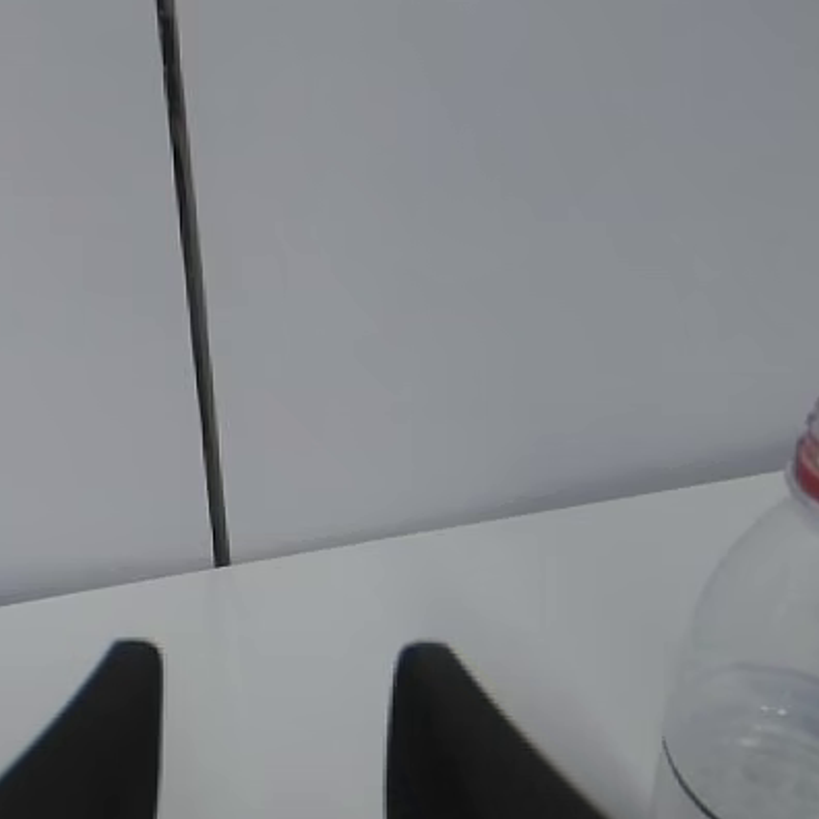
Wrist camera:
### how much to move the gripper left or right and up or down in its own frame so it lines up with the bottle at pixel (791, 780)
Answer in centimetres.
11.0 right / 7.8 down

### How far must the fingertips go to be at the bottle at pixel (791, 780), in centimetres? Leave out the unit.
15.5

